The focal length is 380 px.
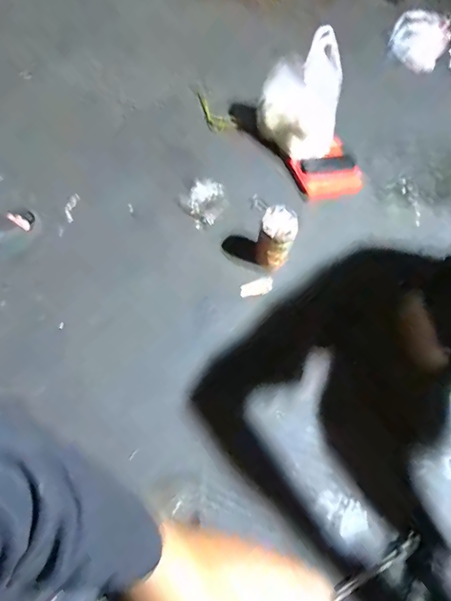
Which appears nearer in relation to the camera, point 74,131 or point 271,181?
point 271,181

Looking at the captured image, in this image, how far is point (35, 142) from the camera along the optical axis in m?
1.483

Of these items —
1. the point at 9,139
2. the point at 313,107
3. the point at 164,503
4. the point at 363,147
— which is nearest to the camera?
the point at 164,503

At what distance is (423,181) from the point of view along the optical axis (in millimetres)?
1150

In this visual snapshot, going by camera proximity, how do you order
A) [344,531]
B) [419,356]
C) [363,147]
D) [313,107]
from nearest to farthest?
[344,531] → [419,356] → [313,107] → [363,147]

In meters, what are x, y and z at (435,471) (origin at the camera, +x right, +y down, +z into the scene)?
(0.423, 0.345, 0.771)

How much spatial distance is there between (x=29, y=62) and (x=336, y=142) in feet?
3.604

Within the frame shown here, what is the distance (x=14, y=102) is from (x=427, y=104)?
1.447m

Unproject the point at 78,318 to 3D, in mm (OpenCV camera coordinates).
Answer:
(-343, 41, 894)

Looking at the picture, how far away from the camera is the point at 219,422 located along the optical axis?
33.69 inches

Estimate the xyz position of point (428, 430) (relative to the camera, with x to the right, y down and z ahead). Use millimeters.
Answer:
(429, 276, 809)

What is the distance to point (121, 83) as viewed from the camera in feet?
4.944

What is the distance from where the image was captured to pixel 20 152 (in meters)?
1.478

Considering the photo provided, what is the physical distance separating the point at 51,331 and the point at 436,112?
4.527ft

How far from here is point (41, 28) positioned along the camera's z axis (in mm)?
1273

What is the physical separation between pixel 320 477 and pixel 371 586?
7.55 inches

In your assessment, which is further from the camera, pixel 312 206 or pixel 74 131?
pixel 74 131

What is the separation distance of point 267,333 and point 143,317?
29.6cm

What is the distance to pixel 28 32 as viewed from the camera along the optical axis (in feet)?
4.134

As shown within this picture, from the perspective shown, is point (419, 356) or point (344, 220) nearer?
point (419, 356)

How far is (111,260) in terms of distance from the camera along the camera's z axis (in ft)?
3.166

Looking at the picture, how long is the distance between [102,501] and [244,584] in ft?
1.060

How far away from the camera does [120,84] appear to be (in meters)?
1.508
